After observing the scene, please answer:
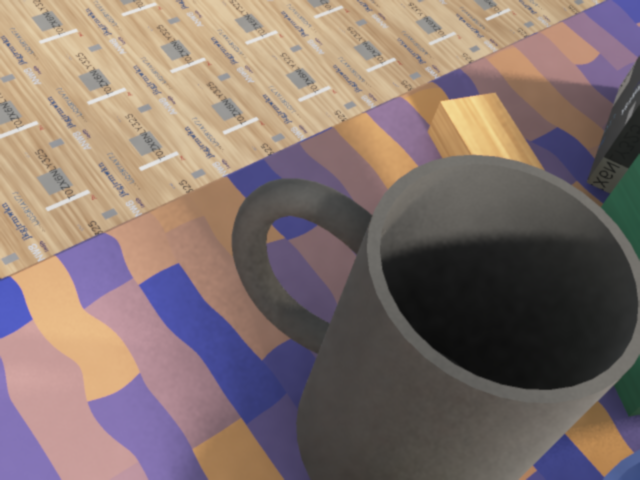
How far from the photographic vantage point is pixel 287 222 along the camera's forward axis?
1.049 ft

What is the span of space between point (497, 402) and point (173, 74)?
4.824 ft

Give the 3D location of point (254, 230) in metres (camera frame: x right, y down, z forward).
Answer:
(-0.018, -0.003, 0.242)

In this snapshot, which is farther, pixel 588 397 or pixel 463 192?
pixel 463 192

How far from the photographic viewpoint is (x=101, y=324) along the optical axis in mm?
282

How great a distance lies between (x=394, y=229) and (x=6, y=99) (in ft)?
4.535

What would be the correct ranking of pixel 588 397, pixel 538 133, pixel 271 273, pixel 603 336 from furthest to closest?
pixel 538 133, pixel 271 273, pixel 603 336, pixel 588 397

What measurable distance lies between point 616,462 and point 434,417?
0.118 meters

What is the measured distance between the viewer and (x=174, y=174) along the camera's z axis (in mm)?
1460

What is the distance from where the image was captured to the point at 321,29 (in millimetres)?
1734

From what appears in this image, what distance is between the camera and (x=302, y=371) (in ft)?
0.939

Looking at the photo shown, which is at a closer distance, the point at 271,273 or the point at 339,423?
the point at 339,423

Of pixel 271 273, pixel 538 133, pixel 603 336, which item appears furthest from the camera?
pixel 538 133

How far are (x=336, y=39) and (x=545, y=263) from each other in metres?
1.535

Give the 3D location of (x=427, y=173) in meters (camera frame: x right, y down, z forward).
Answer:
(0.026, -0.016, 0.218)

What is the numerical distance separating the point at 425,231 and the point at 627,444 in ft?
0.367

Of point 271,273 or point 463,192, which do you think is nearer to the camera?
point 463,192

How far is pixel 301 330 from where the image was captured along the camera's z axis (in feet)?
0.870

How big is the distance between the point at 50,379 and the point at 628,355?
16.6 cm

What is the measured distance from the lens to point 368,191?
1.101 feet

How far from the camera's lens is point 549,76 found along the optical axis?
0.394 meters

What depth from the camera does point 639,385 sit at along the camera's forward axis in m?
0.292

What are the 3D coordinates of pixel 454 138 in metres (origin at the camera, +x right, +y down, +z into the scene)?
(0.051, -0.039, 0.341)
